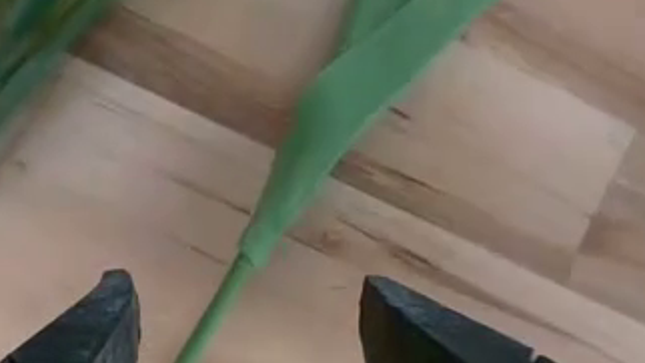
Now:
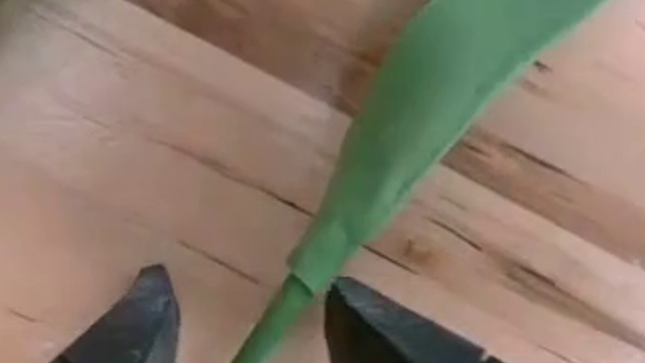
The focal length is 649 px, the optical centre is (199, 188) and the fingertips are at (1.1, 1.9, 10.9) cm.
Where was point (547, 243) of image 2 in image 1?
[421, 234]
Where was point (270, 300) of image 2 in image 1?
[227, 273]
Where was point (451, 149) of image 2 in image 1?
[339, 168]
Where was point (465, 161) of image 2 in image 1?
[361, 180]
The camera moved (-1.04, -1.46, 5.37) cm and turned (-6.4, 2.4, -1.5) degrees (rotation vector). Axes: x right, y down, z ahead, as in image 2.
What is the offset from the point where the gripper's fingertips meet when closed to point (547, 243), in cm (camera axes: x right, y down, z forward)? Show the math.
In image 1: (421, 234)
Lens distortion: small
Corrected for the turn = (421, 234) rotated by (6.4, -2.4, 1.5) degrees = (390, 167)
Shift in x = 390 - 547 = -157 px
Pixels from centre = 390 - 199 = 191 px
Depth = (focal length × move right - pixels from centre × move ahead) / shift = (649 × (-1.04) - 191 × 5.37) / (-157) = (-674.96 - 1025.67) / (-157) = -1700.63 / (-157) = 10.8 cm
Right of the camera = (x - centre x) × depth / focal length = (547 - 199) × 10.8 / 649 = 5.8 cm
Down from the camera = (y - centre y) × depth / focal length = (243 - 188) × 10.8 / 649 = 0.9 cm
From the fingertips = (right, down, depth) - fingertips = (5.8, 0.9, 10.8) - (1.1, 1.9, 10.9) = (4.7, -1.0, -0.1) cm
Would the fingertips close on that exact spot? maybe
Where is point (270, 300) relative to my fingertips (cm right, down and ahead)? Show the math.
In image 1: (227, 273)
Lens distortion: small
Corrected for the turn = (227, 273) rotated by (6.4, -2.4, 1.5) degrees = (198, 200)
Shift in y = 200 - 300 = -100 px
Pixels from centre = 200 - 188 = 12 px
Depth = (focal length × move down - pixels from centre × move ahead) / shift = (649 × (-1.46) - 12 × 5.37) / (-100) = (-947.54 - 64.44) / (-100) = -1011.98 / (-100) = 10.1 cm
Right of the camera = (x - centre x) × depth / focal length = (270 - 199) × 10.1 / 649 = 1.1 cm
Down from the camera = (y - centre y) × depth / focal length = (300 - 188) × 10.1 / 649 = 1.7 cm
From the fingertips = (right, down, depth) - fingertips = (1.1, 1.7, 10.1) - (1.1, 1.9, 10.9) = (0.0, -0.2, -0.8) cm
Would the fingertips close on that exact spot? yes
